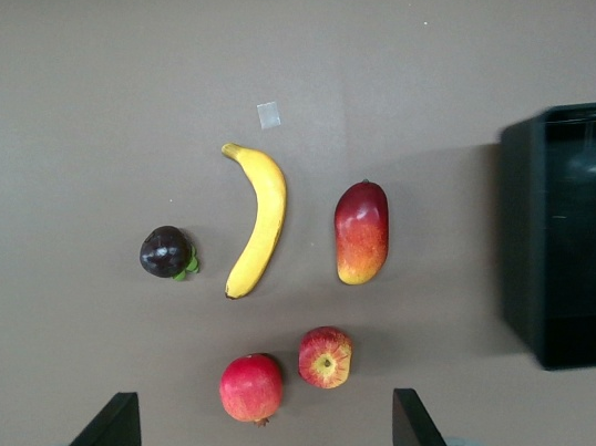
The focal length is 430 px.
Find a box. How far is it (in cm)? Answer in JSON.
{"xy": [572, 161], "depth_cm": 50.6}
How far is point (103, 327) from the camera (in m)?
0.568
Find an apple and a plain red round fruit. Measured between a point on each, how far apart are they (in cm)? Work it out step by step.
Apple: pixel (326, 344), depth ≈ 49.5 cm
Plain red round fruit: pixel (252, 382), depth ≈ 50.3 cm
Difference in the image plane ≈ 9.8 cm
Depth difference = 50.3 - 49.5 = 0.8 cm
Total distance = sqrt(difference in the image plane^2 + depth difference^2) = sqrt(9.8^2 + 0.8^2) = 9.8 cm
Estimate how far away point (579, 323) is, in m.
0.515
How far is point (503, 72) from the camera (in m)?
0.504
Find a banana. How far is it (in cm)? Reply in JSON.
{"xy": [264, 173], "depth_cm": 50.8}
